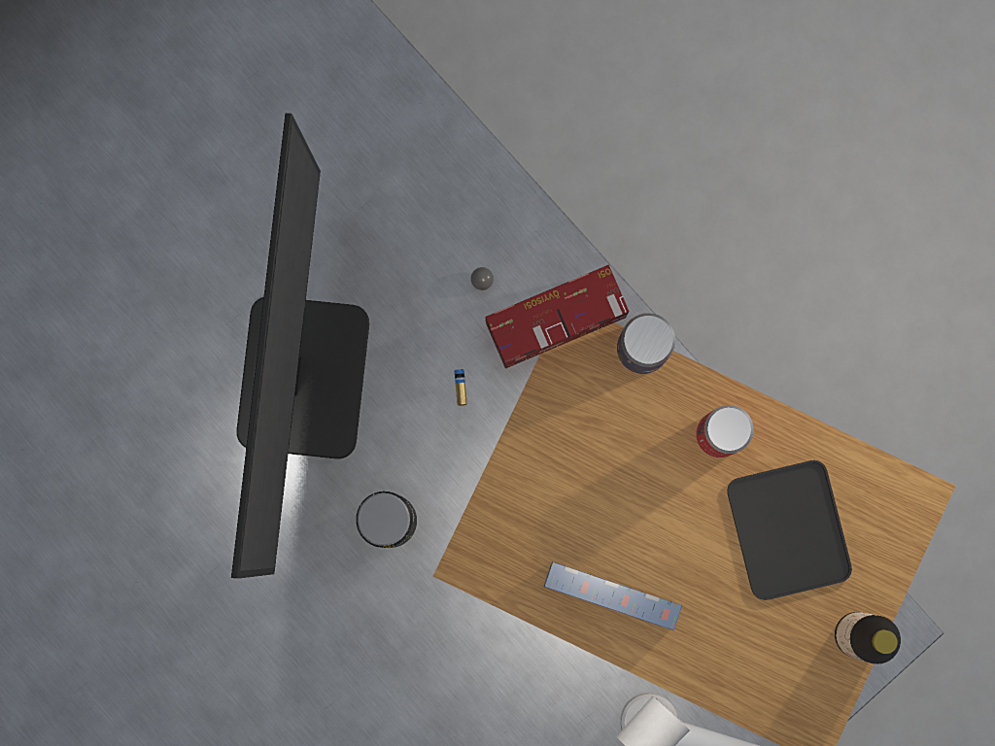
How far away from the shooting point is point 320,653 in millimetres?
2611

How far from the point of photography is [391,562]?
2.62 meters

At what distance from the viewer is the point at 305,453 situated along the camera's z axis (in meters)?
2.63

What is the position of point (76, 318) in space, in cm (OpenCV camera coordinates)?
(-60.0, -7.8, 265.7)

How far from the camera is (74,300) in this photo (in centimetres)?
265.9

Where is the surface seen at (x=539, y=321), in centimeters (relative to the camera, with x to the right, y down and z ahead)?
(5.8, -7.2, 257.5)

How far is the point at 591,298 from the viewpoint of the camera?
8.458 feet

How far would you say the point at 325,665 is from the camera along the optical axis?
260.9 centimetres

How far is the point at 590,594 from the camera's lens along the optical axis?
2.57 m

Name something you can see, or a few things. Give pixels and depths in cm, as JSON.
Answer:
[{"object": "can", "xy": [645, 343], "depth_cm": 253.6}, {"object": "ball", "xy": [482, 278], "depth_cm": 262.5}]

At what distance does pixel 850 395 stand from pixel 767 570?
85.0cm

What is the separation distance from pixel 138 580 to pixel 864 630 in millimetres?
1003

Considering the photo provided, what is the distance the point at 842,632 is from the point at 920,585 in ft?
2.82

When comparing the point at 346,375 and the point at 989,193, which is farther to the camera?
the point at 989,193

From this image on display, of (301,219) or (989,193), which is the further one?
(989,193)

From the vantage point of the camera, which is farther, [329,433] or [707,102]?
[707,102]

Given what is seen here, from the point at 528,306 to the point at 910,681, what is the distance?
121.6 centimetres

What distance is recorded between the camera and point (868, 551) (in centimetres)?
261.8
